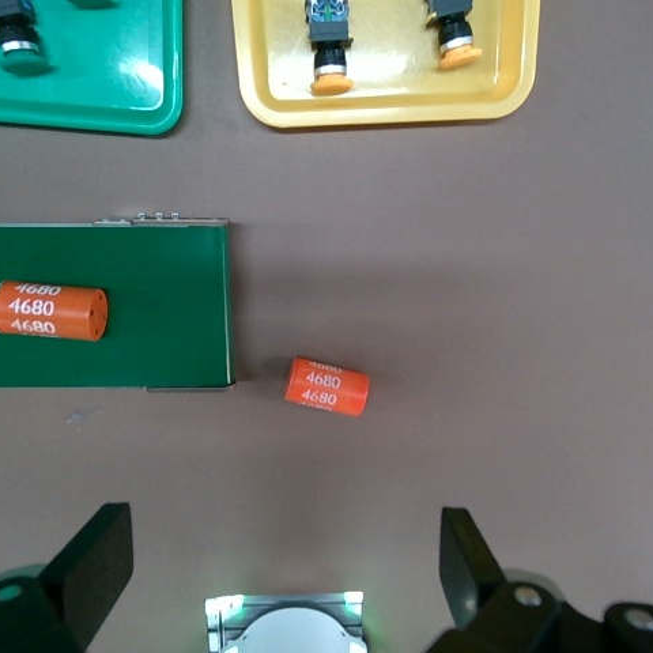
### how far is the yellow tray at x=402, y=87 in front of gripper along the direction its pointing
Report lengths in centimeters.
35.8 cm

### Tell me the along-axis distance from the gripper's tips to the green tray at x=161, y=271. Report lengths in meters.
0.313 m

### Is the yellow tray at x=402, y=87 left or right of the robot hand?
right

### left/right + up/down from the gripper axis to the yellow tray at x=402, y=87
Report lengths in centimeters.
8.5 cm right, 24.6 cm up

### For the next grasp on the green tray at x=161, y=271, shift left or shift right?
left

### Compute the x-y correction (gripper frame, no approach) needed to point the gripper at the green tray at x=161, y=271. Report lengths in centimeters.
13.2 cm left, 7.5 cm up

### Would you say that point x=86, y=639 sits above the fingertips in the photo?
no

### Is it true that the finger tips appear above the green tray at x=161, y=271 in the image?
no

